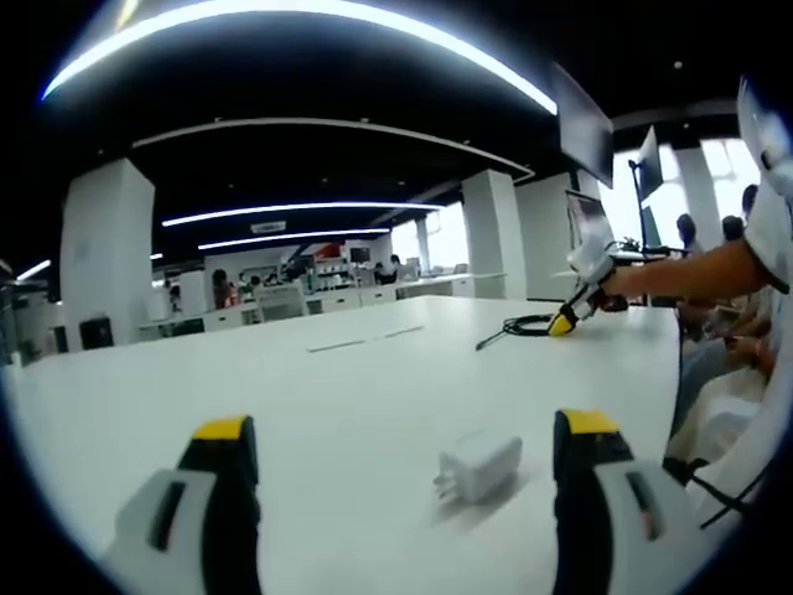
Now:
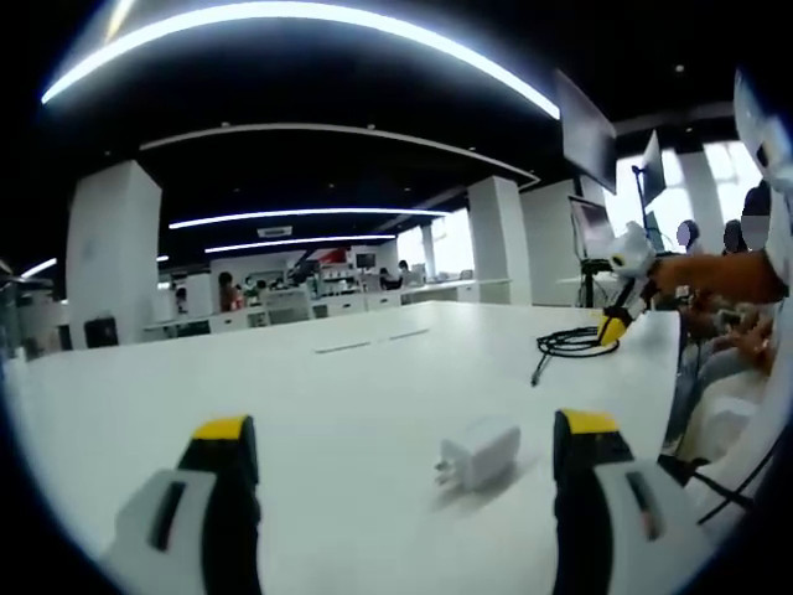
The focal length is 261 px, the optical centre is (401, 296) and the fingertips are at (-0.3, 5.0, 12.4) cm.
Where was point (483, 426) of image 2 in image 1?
[484, 436]
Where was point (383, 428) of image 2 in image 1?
[379, 434]
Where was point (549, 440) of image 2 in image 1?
[549, 442]
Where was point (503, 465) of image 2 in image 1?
[504, 476]
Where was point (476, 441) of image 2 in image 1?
[476, 454]
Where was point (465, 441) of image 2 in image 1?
[464, 454]
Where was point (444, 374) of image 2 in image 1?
[440, 375]
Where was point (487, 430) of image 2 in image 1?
[488, 441]
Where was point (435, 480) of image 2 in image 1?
[434, 491]
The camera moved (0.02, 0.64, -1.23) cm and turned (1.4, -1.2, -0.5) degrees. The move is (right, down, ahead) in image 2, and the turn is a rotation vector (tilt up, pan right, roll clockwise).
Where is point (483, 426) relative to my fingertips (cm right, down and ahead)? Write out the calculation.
Same point in image 1: (484, 436)
Lens distortion: too large to triangulate
Depth ≈ 15.2 cm
Right of the camera ≈ 5.5 cm
Down from the camera ≈ 8.6 cm
From the fingertips = (right, down, depth) − fingertips = (5.5, 8.6, 15.2) − (-0.3, 5.0, 12.4) = (5.8, 3.6, 2.8) cm
Between the fingers? no
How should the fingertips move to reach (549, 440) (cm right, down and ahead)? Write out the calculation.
Same point in image 1: (549, 442)
Lens distortion: too large to triangulate
Depth ≈ 16.5 cm
Right of the camera ≈ 12.2 cm
Down from the camera ≈ 11.8 cm
From the fingertips = (right, down, depth) − fingertips = (12.2, 11.8, 16.5) − (-0.3, 5.0, 12.4) = (12.5, 6.8, 4.1) cm
Between the fingers? no
